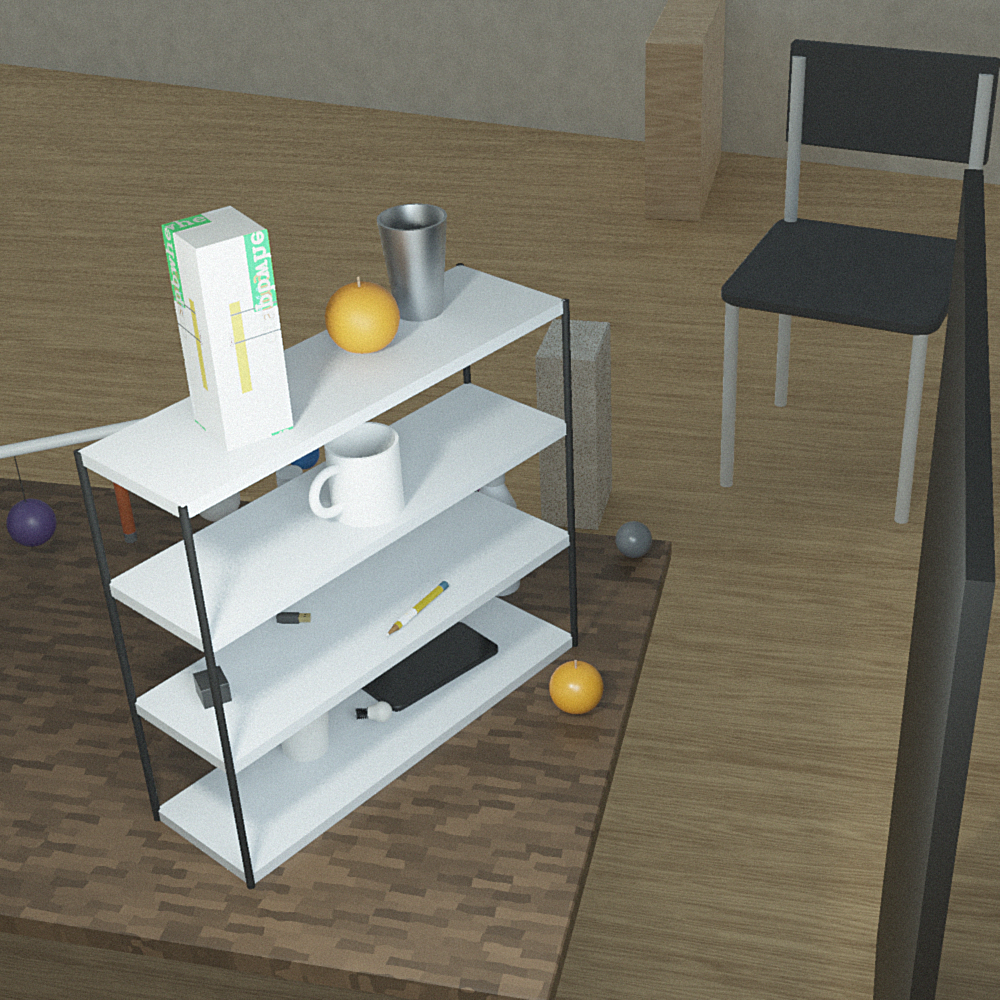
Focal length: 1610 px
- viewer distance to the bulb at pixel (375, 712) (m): 1.77
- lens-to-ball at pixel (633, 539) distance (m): 2.02
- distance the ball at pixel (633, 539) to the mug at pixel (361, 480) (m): 0.56
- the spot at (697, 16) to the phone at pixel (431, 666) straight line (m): 3.25
